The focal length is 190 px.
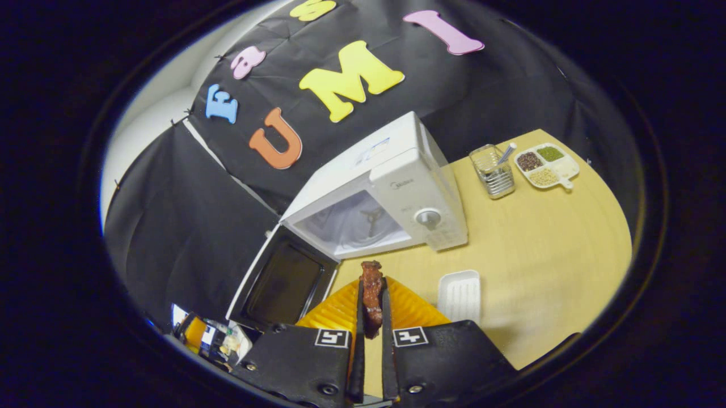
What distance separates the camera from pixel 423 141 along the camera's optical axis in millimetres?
282

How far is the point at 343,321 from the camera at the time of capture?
0.253 feet

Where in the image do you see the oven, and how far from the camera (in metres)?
(391, 192), 0.271 metres

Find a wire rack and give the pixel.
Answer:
(494, 173)

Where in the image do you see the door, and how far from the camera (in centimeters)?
(283,280), 39.2 centimeters

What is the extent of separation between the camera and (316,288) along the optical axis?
0.45m

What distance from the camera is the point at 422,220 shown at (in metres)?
0.29

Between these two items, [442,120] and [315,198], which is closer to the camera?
[315,198]

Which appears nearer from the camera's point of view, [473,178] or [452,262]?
[452,262]

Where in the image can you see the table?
(544,238)

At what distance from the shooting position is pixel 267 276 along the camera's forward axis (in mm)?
362

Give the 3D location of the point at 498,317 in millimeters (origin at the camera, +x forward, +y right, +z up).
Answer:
(179, 209, -197)

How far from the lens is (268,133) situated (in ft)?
2.50

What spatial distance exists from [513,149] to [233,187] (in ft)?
4.18

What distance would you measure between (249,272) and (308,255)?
0.583ft

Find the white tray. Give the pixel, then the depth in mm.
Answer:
(461, 293), 253 mm

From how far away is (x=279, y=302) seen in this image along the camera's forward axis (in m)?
0.36

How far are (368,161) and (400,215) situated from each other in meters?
0.12

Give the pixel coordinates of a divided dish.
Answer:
[545,166]

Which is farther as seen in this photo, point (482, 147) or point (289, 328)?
point (482, 147)

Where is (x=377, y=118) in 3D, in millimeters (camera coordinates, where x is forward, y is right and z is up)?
(639, 40, 398)

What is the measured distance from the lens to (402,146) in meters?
0.26

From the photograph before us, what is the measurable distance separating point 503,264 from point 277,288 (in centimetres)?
49.7
